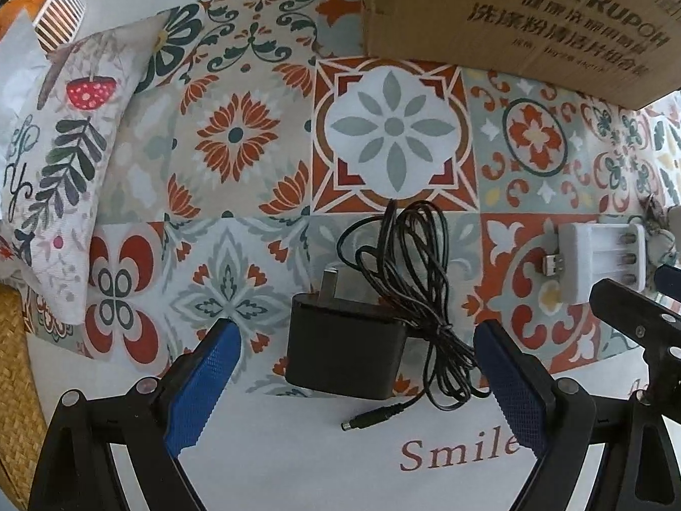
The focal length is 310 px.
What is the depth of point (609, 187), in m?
0.161
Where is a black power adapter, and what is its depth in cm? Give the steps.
Location: (345, 346)
Opposite edges: (290, 323), (403, 345)
Size in pixels = sqrt((403 - 290)^2 + (345 - 323)^2) = 115 px
True size ≈ 5.1 cm
Depth = focal length * true size / size in pixels = 310 * 5.1 / 115 = 13.7 cm
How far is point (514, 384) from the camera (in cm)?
7.6
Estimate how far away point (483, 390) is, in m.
0.153
